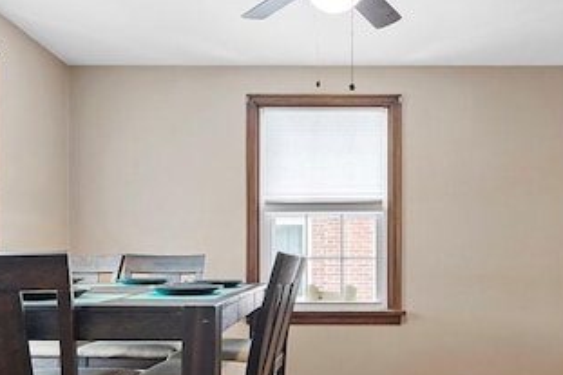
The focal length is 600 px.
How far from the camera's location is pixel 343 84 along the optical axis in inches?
166

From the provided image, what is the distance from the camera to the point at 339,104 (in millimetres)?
4214

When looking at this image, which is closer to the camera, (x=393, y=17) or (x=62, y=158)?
(x=393, y=17)

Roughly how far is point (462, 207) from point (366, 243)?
0.70 m

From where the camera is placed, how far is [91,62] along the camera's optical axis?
432cm

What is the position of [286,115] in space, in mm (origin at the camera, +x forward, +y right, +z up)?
(4265, 51, 487)

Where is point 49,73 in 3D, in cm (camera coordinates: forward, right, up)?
(410, -147, 71)

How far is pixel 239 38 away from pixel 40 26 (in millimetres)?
1124

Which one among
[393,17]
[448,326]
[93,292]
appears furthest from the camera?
[448,326]

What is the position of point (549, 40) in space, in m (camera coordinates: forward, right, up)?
(3.66, 1.63, 0.88)

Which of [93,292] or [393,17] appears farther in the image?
[393,17]

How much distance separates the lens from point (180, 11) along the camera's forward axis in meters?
3.43

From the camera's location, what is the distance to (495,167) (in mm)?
4075

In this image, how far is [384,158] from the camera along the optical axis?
4.17 metres

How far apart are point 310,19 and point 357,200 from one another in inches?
50.7

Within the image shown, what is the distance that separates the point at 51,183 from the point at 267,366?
251cm

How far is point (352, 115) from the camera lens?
4241mm

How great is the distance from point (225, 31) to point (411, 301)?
6.86 ft

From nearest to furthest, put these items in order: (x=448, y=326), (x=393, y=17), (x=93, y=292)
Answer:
(x=93, y=292) → (x=393, y=17) → (x=448, y=326)

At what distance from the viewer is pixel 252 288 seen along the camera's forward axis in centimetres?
244

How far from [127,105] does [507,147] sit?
8.62 feet

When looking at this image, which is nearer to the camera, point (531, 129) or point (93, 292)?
point (93, 292)

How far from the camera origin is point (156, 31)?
372 centimetres
